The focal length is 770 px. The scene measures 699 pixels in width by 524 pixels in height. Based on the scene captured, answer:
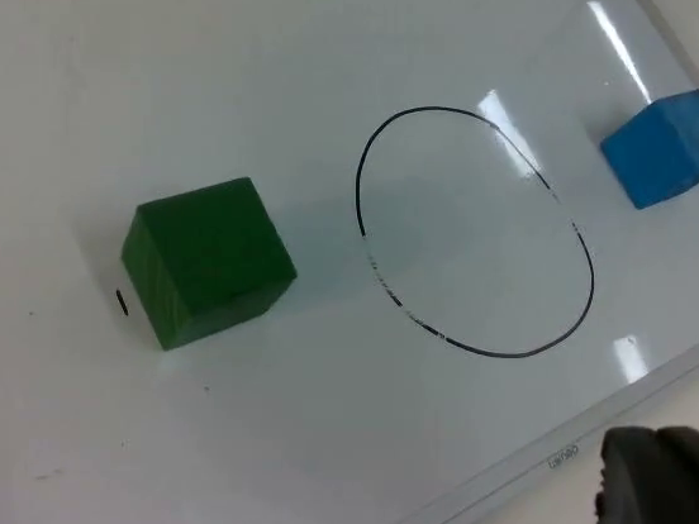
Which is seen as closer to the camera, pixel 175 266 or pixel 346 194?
pixel 175 266

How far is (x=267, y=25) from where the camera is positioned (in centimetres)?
44.3

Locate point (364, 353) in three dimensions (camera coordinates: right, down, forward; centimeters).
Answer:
(0.7, 4.4, 37.4)

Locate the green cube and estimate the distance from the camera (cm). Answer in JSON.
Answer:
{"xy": [207, 261], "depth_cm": 30.2}

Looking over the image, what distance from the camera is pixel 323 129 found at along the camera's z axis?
0.425 meters

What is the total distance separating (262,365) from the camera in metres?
0.351

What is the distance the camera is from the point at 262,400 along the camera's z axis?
344 mm

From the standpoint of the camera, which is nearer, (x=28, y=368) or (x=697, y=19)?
(x=28, y=368)

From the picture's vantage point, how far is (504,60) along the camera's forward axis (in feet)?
1.678

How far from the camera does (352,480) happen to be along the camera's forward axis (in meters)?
0.345

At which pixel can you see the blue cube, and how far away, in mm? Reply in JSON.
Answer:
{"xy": [670, 147], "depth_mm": 469}

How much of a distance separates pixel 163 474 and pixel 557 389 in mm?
210

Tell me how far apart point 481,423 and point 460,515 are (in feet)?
0.155

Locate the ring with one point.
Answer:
(478, 232)

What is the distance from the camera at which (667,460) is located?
104 millimetres

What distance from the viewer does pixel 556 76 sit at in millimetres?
525

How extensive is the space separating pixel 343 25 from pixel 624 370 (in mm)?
257

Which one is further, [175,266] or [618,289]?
[618,289]

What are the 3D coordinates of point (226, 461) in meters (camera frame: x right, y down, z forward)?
(-0.052, 0.084, 0.326)

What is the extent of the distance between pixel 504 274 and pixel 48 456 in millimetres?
250
